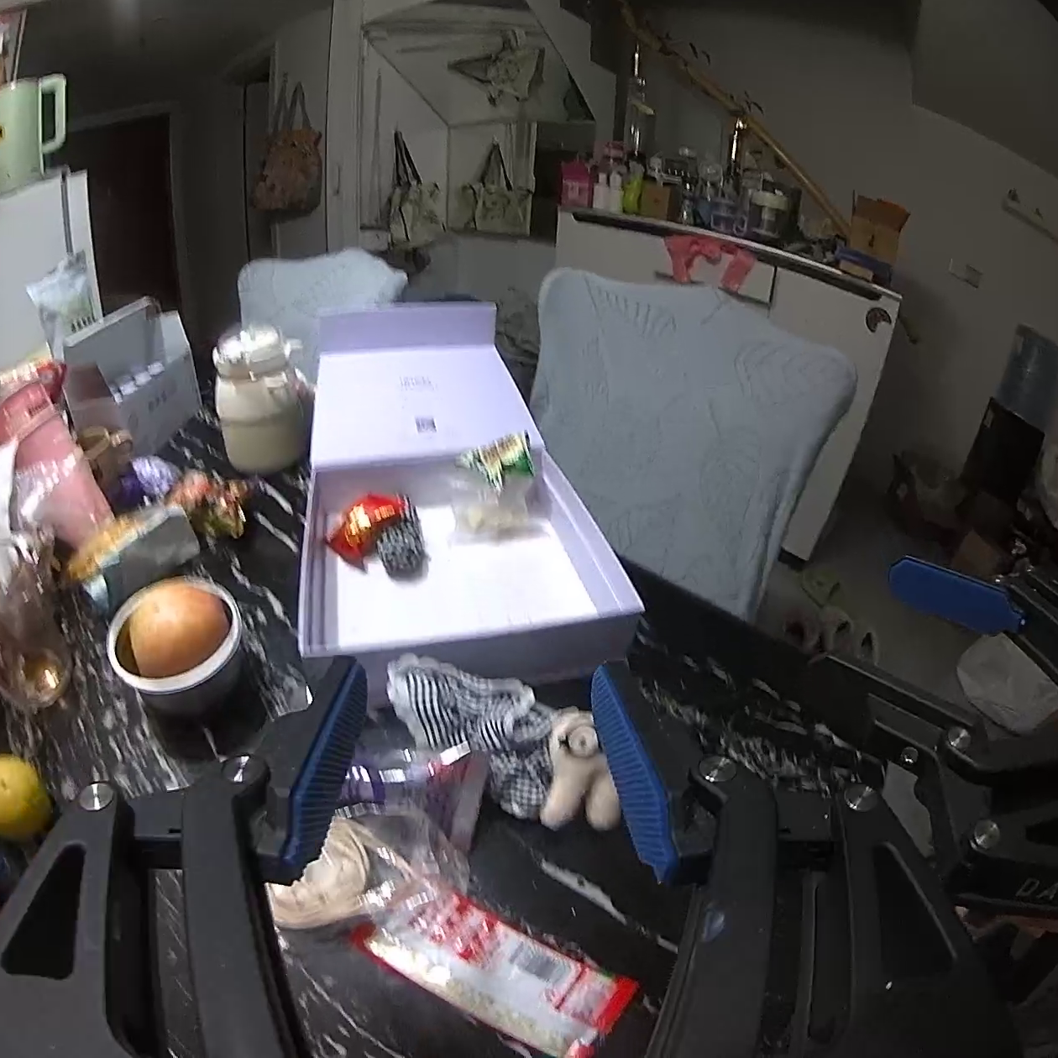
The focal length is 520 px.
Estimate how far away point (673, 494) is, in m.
0.628
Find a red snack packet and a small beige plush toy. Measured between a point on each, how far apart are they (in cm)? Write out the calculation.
Red snack packet: pixel (352, 536), depth ≈ 41.7 cm
Small beige plush toy: pixel (581, 772), depth ≈ 24.0 cm
Gap across the image ≈ 19.6 cm
Depth gap = 41.7 - 24.0 = 17.7 cm
Total distance = √(gap across the image² + depth gap²) = √(19.6² + 17.7²) = 26.4 cm
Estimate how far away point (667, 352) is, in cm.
61.8
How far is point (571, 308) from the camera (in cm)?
65.3
